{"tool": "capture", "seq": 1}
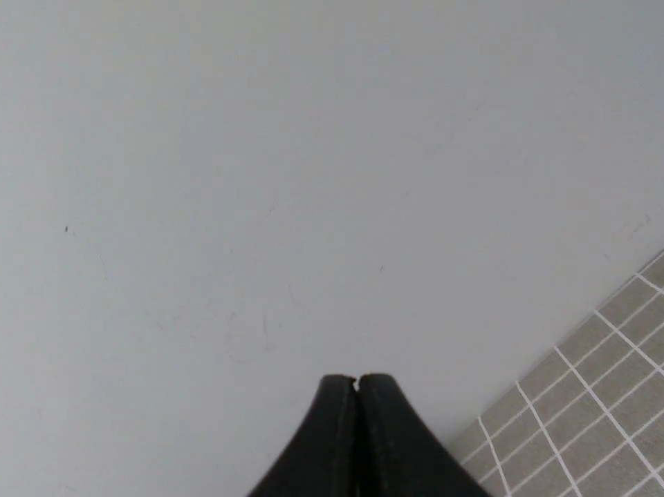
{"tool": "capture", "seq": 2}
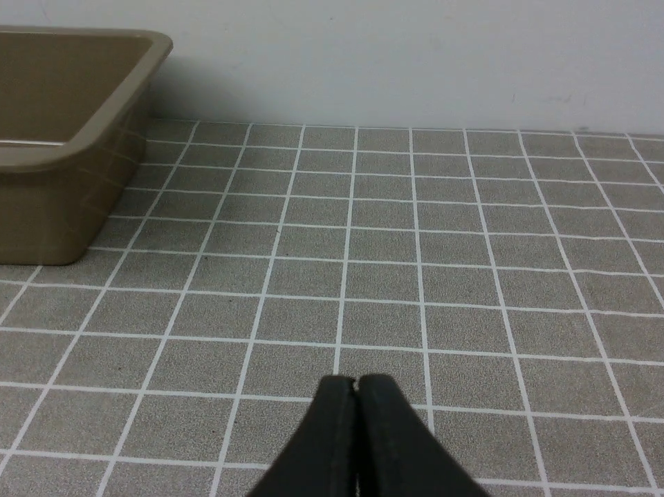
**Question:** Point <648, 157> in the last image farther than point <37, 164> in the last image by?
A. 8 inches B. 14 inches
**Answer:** A. 8 inches

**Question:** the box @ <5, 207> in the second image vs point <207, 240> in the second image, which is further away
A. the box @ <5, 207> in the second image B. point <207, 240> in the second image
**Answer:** B. point <207, 240> in the second image

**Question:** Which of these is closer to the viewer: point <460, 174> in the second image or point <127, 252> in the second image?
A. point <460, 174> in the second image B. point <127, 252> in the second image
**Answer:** B. point <127, 252> in the second image

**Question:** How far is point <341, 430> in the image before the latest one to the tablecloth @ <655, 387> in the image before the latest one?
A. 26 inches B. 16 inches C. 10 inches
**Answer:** B. 16 inches

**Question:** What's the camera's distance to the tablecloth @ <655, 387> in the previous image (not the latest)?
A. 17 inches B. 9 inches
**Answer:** A. 17 inches

